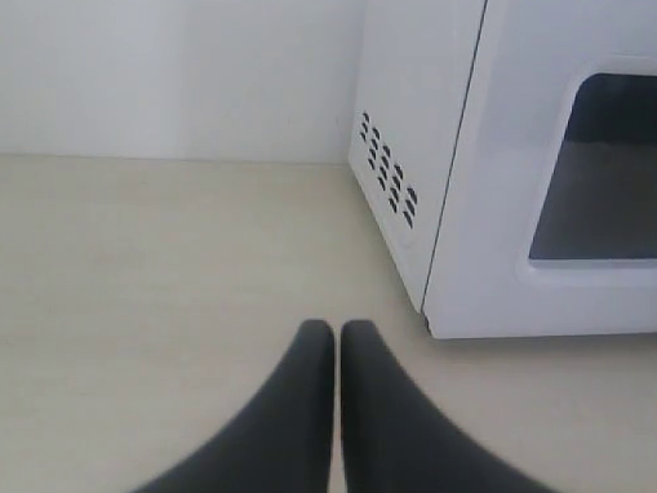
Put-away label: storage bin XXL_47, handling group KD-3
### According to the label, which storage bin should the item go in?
The item should go in storage bin XXL_47.

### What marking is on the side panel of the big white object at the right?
Rows of small dark slots

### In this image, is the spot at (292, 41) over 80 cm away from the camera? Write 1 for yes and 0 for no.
0

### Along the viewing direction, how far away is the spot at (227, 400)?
37.7 cm

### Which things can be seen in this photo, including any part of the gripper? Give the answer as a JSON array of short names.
["microwave", "tabletop", "wall", "gripper fingers"]

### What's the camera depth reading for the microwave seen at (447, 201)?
38.5 cm

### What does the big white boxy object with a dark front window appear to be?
It appears to be a microwave.

